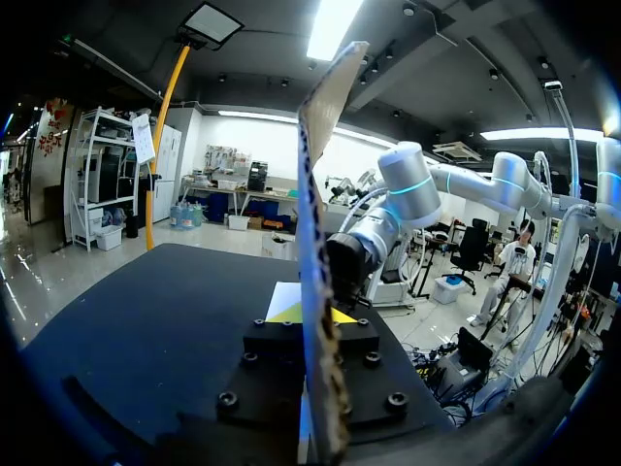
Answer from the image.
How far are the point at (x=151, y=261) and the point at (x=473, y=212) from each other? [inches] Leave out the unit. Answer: 244.1
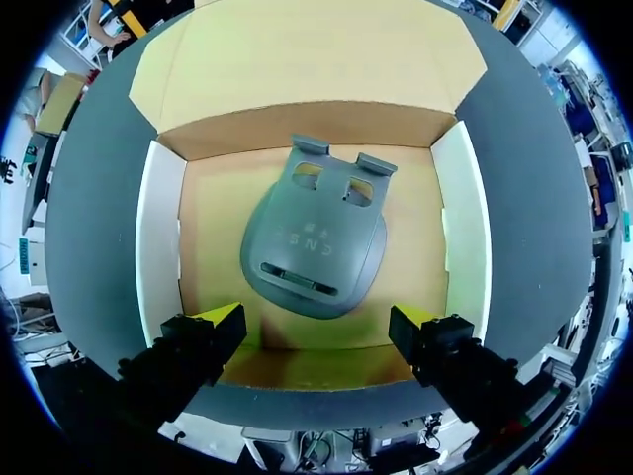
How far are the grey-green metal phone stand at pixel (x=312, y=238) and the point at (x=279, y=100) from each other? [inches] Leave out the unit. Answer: 2.9
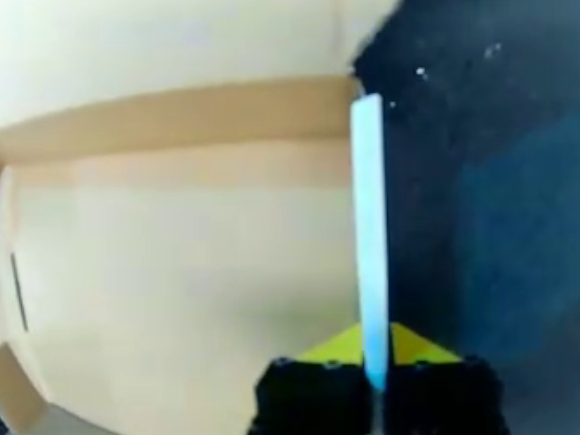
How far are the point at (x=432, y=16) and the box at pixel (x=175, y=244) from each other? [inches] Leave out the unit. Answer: 4.4
